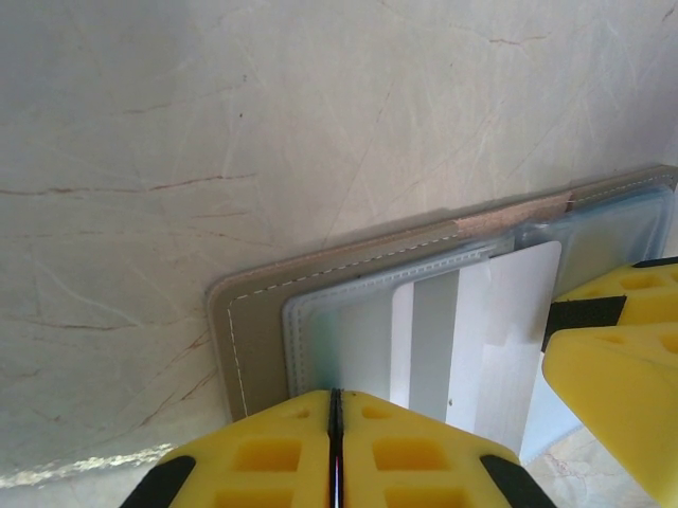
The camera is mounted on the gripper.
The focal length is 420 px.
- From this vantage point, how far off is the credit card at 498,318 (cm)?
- 11.4 cm.
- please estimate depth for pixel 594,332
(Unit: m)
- 0.104 m.
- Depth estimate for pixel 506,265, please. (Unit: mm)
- 109 mm.
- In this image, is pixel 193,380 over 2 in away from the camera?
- Yes.
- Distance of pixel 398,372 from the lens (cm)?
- 10.3 cm.
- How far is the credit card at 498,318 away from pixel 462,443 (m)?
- 0.057 m.
